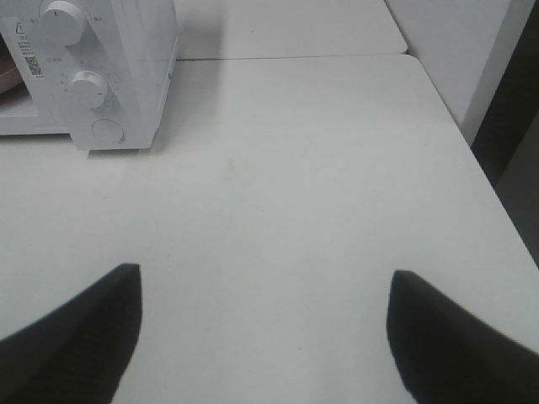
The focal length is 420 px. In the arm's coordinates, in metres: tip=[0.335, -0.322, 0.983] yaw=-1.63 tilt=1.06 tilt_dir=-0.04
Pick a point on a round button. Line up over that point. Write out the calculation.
Round button: pixel (107, 130)
Going straight down, the gripper lands: below the image
Offset right in the image ≈ -0.190 m
Offset up in the image ≈ 0.318 m
Image right, in the arm's axes = (cos(yaw), sin(yaw)) = (cos(-1.63), sin(-1.63)) = (-0.059, -0.998)
Image up, in the arm's axes = (-sin(yaw), cos(yaw)) = (0.998, -0.059)
Move = offset right × image right + offset up × image up = -0.190 × (-0.059, -0.998) + 0.318 × (0.998, -0.059) = (0.329, 0.171) m
New position = tip + move = (0.335, -0.322) + (0.329, 0.171) = (0.664, -0.151) m
Distance to move = √(0.329² + 0.171²) = 0.371 m
Lined up before moving (within 0.02 m)? 0.371 ≥ 0.02, so no
